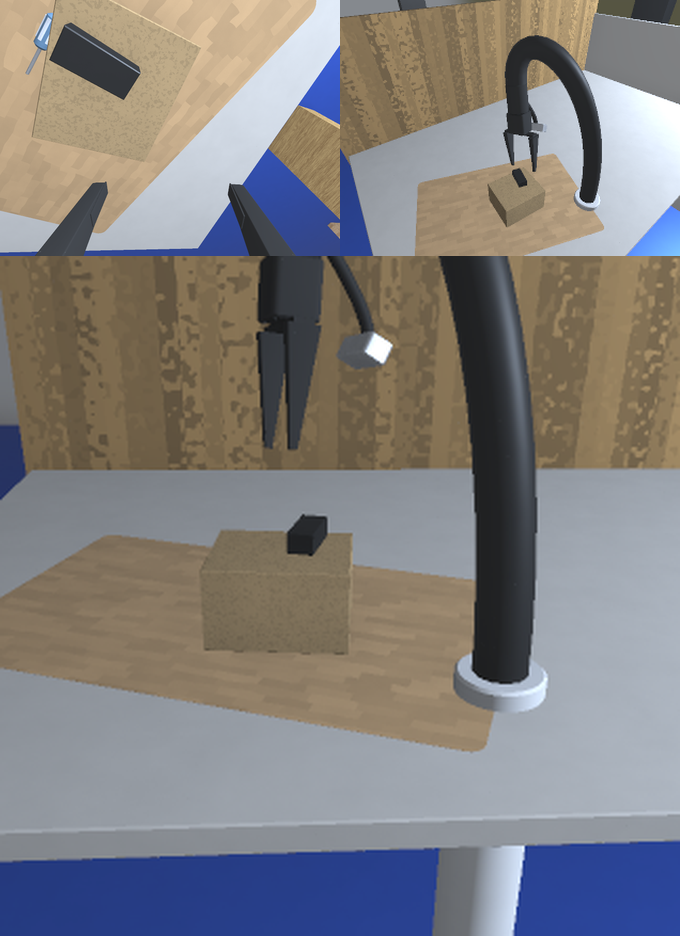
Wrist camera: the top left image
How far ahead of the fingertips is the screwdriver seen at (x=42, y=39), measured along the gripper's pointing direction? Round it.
Along where the gripper points, the separation between its tips and the screwdriver seen at (x=42, y=39) is 6 in.
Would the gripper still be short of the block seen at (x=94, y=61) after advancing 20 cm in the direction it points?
No
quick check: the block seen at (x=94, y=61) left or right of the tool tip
Aligning the TCP with the block seen at (x=94, y=61) requires a shift to the left.
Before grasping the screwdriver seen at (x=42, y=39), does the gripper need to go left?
Yes
